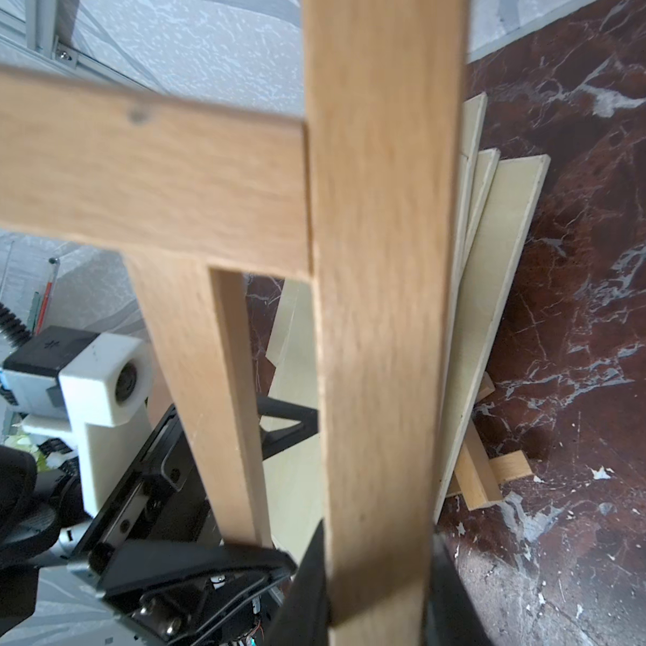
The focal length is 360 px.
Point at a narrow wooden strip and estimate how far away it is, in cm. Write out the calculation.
Location: (35, 153)
Opposite edges: (74, 240), (102, 86)
Apparent size = sqrt((102 - 74)^2 + (240 - 86)^2) = 157 px
Actual size: about 2.1 cm
Distance from the camera = focal length * actual size / apparent size = 360 * 2.1 / 157 = 4.8 cm
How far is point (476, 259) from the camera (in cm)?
31.6
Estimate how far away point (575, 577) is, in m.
0.29
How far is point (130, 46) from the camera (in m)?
0.57
